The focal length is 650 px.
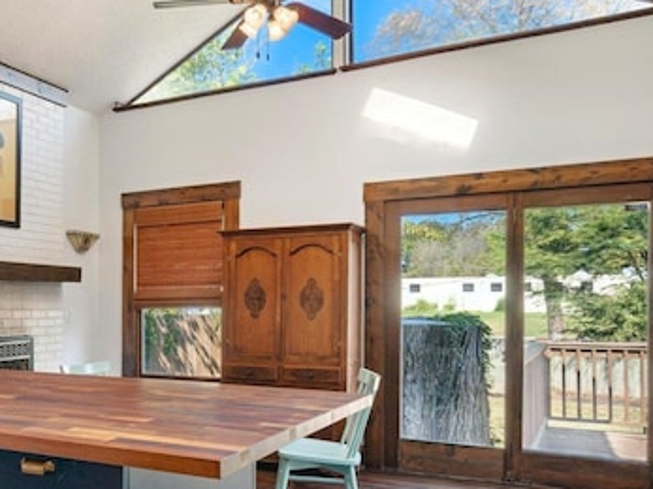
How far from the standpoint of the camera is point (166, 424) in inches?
59.7

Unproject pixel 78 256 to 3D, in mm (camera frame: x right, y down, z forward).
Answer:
(-2280, 104, 5746)

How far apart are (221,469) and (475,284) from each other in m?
3.90

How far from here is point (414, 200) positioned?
5.02 metres

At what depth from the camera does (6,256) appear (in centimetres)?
488

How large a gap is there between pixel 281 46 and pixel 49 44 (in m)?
1.84

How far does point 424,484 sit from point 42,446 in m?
3.69

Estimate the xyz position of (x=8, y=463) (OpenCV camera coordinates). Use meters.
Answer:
(-0.75, 0.52, 1.42)

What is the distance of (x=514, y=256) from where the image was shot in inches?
188

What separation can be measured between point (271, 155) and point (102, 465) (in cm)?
426

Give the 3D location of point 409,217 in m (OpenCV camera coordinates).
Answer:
(0.59, -0.19, 5.05)

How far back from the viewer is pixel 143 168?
230 inches

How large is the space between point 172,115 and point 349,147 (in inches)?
66.1

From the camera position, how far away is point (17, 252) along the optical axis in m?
5.01

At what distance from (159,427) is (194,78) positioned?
187 inches

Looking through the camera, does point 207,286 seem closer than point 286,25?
No

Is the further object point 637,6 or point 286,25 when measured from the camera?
point 637,6

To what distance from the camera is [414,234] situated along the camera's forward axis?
16.5 feet

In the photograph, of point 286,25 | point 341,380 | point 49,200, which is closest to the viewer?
point 286,25

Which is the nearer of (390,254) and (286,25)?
(286,25)

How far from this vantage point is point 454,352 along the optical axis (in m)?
4.86

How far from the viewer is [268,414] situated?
1710mm

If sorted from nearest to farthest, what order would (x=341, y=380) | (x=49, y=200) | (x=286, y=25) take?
(x=286, y=25) < (x=341, y=380) < (x=49, y=200)
